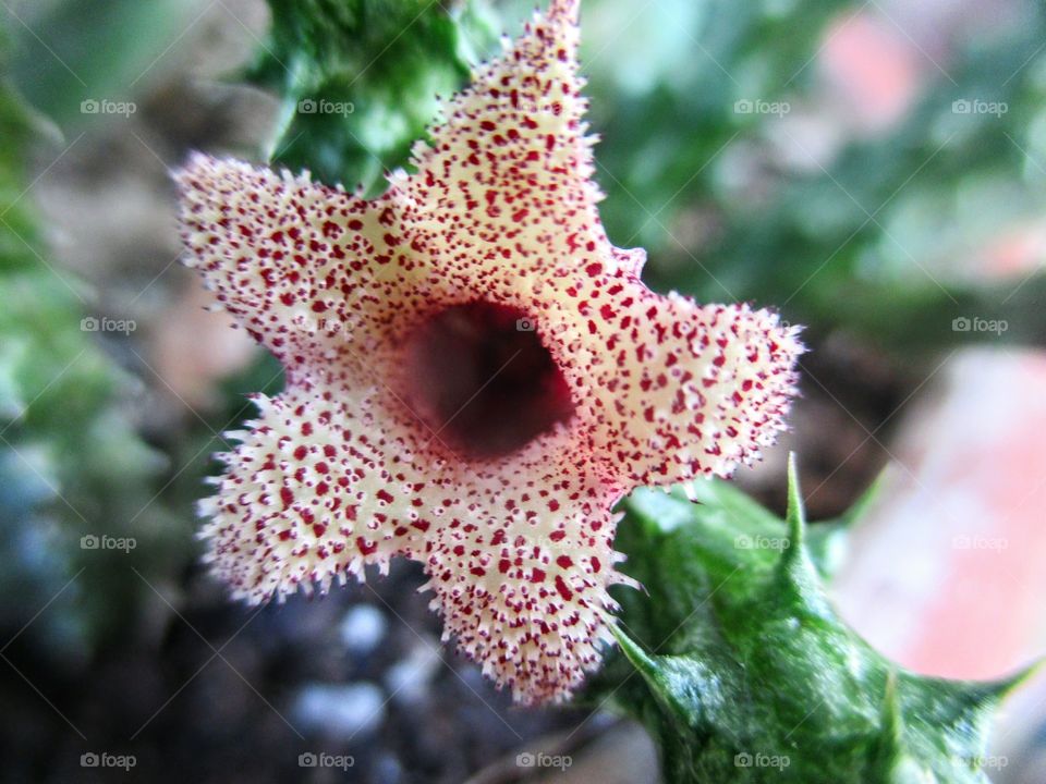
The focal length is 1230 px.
The dark red flower center at [484, 380] is approximately 10 millimeters in width.
The span of the red speckled petal at [299, 259] along its longest direction is 15 millimeters.
In this image, the depth of the dark red flower center at [484, 380] is roughly 84 millimeters.
